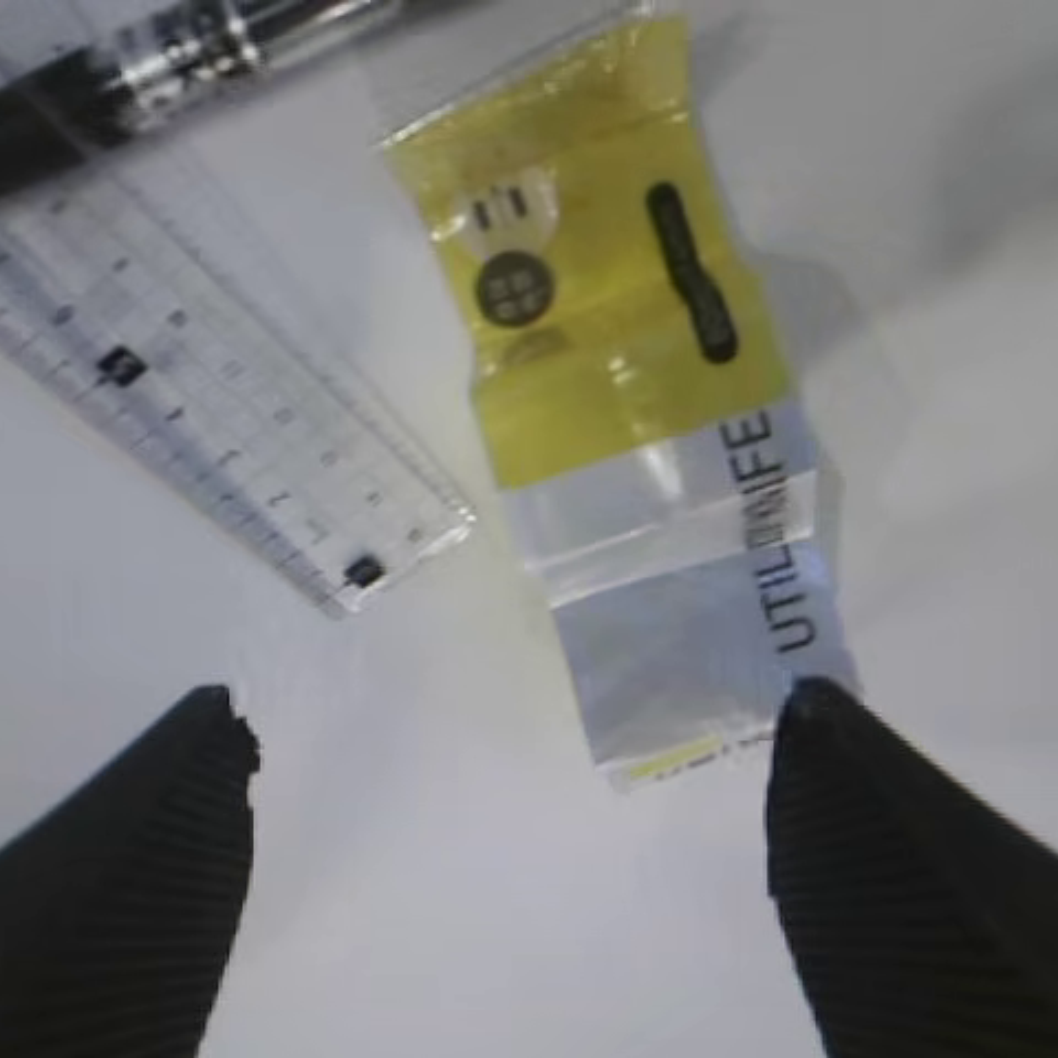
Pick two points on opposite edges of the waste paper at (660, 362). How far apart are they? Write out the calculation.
Physical size ≈ 4.0 cm
Opposite edges: (479, 423), (776, 324)
Size in pixels = √((776 − 479)² + (423 − 324)²) = 313 px
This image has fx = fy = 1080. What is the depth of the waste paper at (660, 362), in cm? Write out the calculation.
Distance from the camera = focal length × physical size ÷ size in pixels = 1080 × 4.0 ÷ 313 = 13.8 cm
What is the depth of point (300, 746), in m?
0.191
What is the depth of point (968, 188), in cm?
15.7
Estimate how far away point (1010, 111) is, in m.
0.152
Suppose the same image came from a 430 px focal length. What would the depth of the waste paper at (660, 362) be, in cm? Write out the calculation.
Distance from the camera = focal length × physical size ÷ size in pixels = 430 × 4.0 ÷ 313 = 5.5 cm
